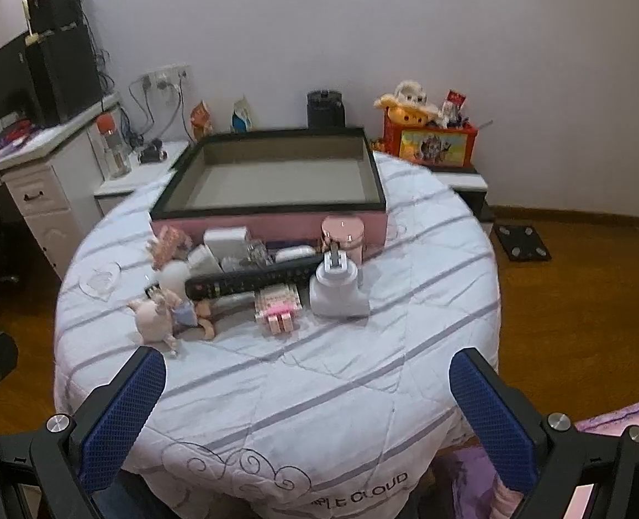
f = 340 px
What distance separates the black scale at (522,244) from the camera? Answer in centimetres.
142.4 centimetres

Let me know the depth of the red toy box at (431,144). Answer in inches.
44.0 inches

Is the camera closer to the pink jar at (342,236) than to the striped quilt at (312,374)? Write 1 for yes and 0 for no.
0

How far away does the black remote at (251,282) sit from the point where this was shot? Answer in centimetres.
31.9 centimetres

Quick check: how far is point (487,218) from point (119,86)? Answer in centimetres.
161.4 centimetres

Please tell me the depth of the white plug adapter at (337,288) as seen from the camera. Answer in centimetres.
30.1 centimetres

